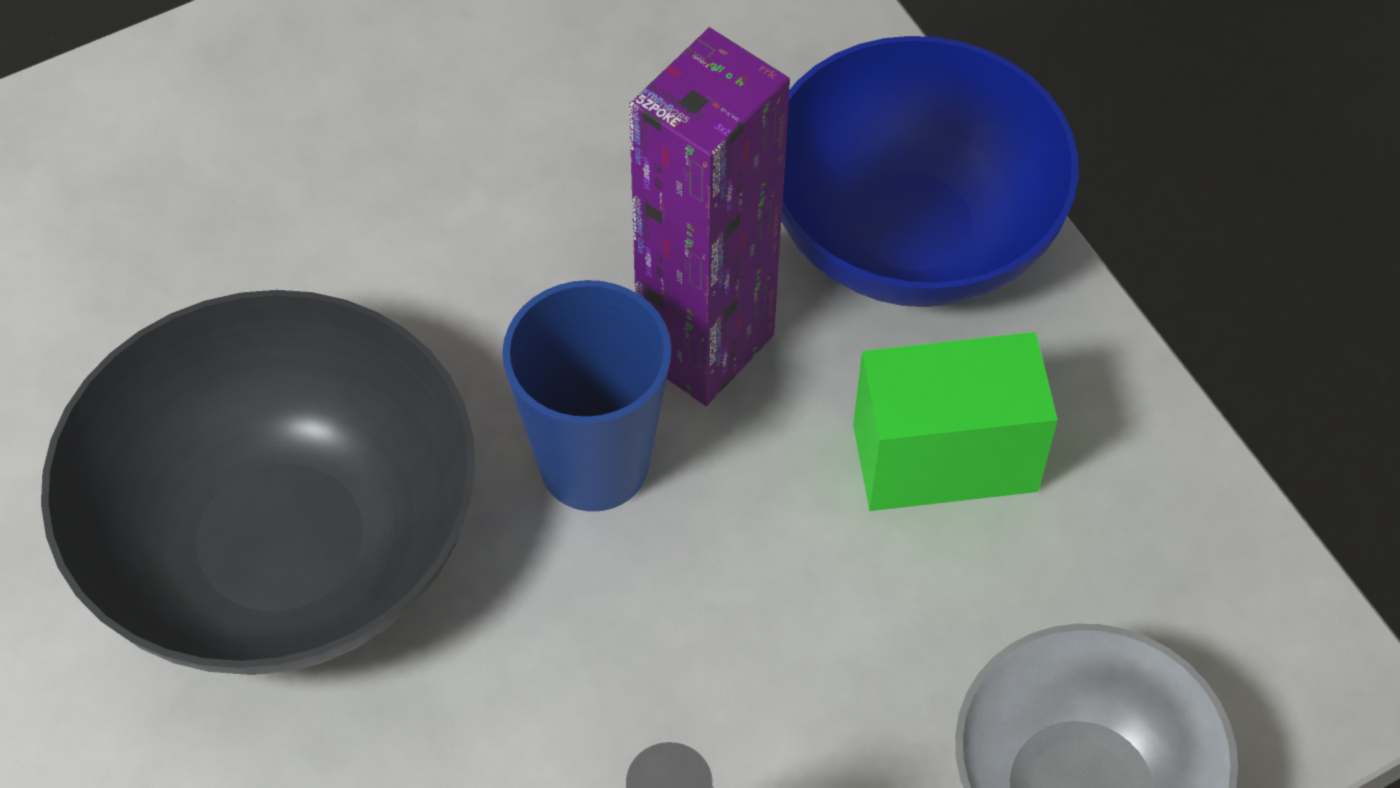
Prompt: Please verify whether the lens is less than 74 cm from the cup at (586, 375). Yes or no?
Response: no

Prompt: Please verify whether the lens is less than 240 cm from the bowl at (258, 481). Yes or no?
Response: yes

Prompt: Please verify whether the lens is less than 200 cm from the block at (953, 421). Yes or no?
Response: yes

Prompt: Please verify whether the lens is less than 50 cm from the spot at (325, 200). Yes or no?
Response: no

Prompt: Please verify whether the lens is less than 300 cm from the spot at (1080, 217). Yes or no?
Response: yes

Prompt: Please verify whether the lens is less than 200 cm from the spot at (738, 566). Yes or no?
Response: yes

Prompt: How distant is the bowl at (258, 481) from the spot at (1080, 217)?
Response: 124.0 cm

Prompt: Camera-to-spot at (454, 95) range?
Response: 113.7 cm

